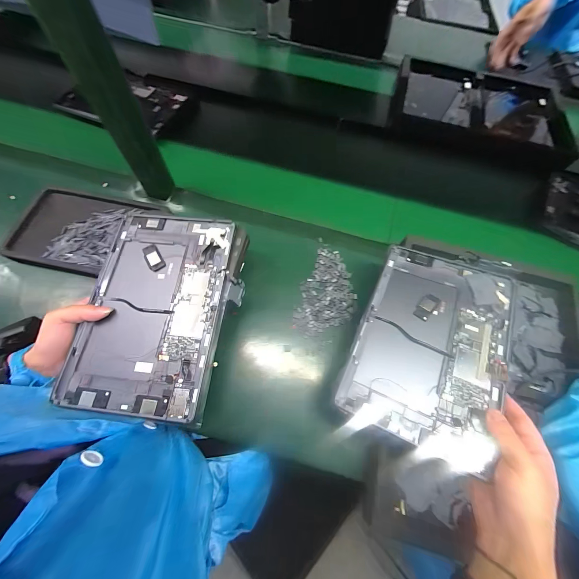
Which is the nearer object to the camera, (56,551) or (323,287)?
(56,551)

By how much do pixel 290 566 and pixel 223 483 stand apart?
0.64 meters

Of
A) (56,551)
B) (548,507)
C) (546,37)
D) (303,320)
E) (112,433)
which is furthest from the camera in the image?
(546,37)

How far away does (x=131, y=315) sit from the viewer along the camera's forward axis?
12.48 inches

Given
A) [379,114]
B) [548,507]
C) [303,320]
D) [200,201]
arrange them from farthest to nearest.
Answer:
[379,114], [200,201], [303,320], [548,507]

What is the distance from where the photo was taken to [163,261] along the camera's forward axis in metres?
0.34

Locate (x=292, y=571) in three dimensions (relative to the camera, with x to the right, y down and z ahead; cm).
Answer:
(0.9, 84.8, 75.7)

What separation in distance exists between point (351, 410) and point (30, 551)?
26.8 cm

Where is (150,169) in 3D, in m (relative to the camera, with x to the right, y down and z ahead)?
(-0.248, -0.215, 0.449)

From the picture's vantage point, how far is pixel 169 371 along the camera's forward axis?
29.1cm

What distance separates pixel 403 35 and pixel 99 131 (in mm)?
1023

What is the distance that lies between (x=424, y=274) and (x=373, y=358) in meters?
0.15

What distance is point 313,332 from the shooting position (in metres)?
0.42

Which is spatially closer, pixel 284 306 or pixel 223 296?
pixel 223 296

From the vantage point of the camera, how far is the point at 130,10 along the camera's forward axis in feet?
1.66

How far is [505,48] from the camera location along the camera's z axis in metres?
0.72

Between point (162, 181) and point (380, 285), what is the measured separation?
0.43m

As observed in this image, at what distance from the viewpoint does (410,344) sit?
1.062 feet

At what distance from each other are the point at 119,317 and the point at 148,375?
8.5 cm

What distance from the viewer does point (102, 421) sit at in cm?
27.8

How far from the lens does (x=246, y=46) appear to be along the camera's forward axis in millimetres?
793

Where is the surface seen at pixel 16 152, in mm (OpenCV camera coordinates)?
(-586, -295, 542)

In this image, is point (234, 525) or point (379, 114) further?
point (379, 114)
